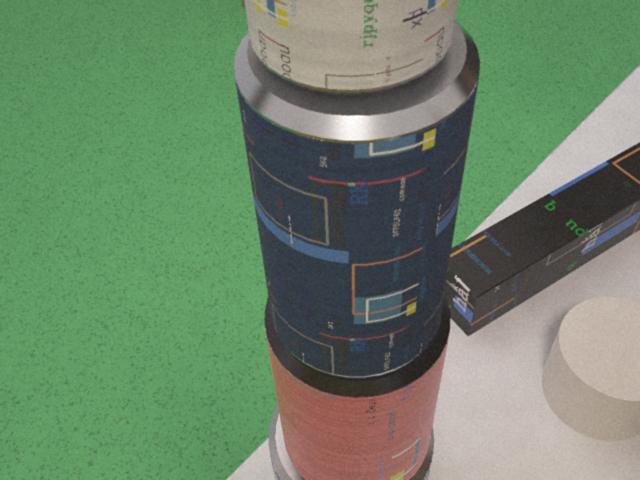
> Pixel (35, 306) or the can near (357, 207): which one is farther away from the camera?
pixel (35, 306)
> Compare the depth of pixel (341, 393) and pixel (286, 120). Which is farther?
pixel (341, 393)
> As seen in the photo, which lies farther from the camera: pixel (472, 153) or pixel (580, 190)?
pixel (472, 153)
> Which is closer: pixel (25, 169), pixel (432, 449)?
pixel (432, 449)
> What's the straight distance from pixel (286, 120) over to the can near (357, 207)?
0.031 metres
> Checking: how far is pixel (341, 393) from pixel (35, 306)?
1.227 metres
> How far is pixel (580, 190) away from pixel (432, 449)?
0.201 metres
